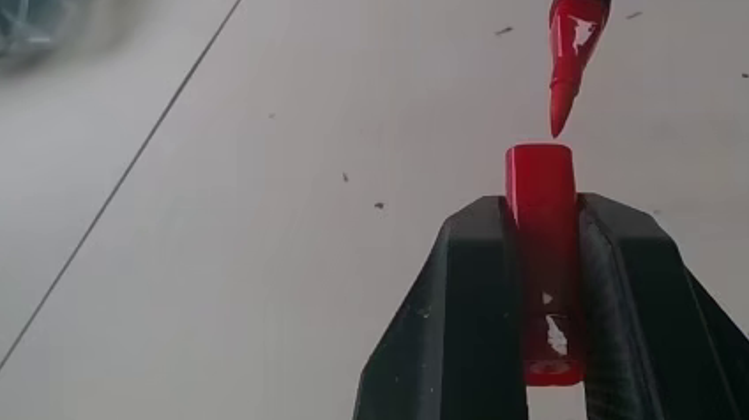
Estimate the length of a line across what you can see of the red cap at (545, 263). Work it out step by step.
Physical span ≈ 3.3 cm
Endpoints: (537, 145), (555, 383)
Span in pixels = √((555 − 537)² + (383 − 145)²) = 239 px
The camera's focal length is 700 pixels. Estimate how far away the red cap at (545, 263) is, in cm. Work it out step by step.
Depth = focal length × physical span ÷ span in pixels = 700 × 3.3 ÷ 239 = 9.7 cm
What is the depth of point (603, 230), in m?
0.082
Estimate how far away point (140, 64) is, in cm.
32.7
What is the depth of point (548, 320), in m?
0.089
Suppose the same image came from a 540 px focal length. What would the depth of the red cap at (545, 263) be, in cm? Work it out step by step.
Depth = focal length × physical span ÷ span in pixels = 540 × 3.3 ÷ 239 = 7.5 cm
